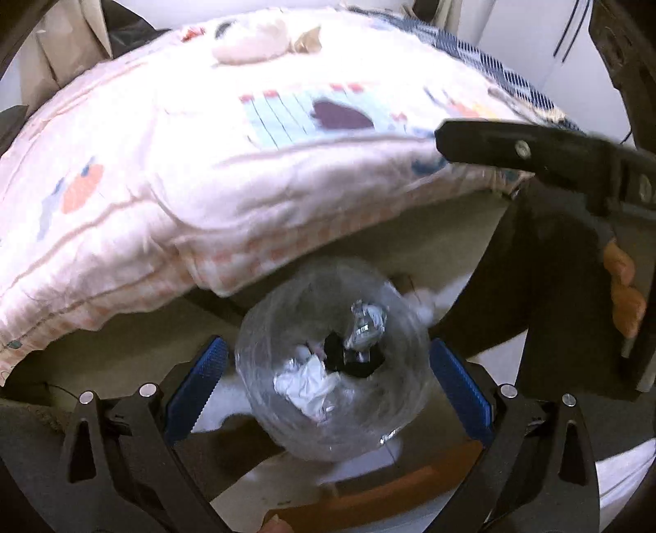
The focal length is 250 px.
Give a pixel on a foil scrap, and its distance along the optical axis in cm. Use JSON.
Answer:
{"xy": [367, 324], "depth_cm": 38.4}

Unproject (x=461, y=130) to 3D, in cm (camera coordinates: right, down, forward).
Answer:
(5.2, -5.3, 7.7)

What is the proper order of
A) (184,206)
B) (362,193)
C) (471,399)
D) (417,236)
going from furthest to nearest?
(417,236), (362,193), (184,206), (471,399)

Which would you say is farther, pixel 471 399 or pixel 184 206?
pixel 184 206

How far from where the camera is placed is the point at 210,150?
0.427ft

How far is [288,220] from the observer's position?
5.77 inches

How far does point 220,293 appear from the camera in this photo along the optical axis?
0.501ft

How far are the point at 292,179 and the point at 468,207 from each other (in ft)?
2.277

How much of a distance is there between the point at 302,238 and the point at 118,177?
0.453 ft

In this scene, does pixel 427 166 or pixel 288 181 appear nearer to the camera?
pixel 288 181

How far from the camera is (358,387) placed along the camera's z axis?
0.382m

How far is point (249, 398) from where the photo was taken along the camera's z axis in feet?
0.839

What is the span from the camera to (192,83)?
17.9 centimetres

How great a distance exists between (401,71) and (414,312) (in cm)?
32.0

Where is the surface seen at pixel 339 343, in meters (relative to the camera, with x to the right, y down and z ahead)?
(0.020, 0.127, 0.404)

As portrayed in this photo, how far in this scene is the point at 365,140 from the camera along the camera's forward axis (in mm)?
151

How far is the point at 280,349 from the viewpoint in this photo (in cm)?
39.1

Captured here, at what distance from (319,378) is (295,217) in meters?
0.315

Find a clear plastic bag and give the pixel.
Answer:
[332, 365]
